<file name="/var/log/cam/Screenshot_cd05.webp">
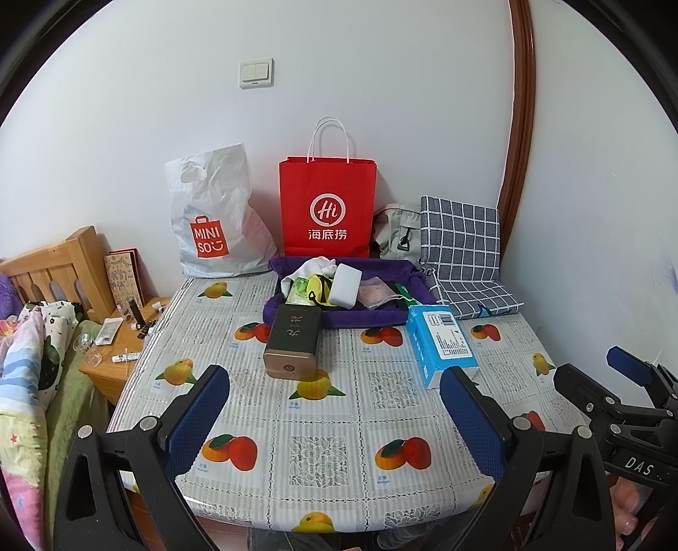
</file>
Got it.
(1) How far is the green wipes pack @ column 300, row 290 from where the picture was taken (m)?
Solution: Approx. 0.538 meters.
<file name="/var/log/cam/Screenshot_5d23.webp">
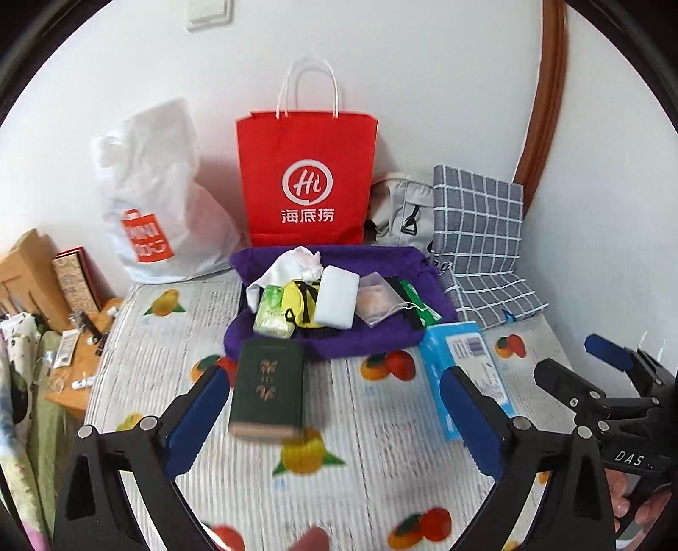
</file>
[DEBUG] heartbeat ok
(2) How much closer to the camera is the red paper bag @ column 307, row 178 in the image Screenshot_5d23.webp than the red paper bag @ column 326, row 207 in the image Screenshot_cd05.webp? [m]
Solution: 0.196 meters.
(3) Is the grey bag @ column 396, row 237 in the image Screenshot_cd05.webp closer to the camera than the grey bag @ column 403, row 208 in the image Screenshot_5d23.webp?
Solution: No.
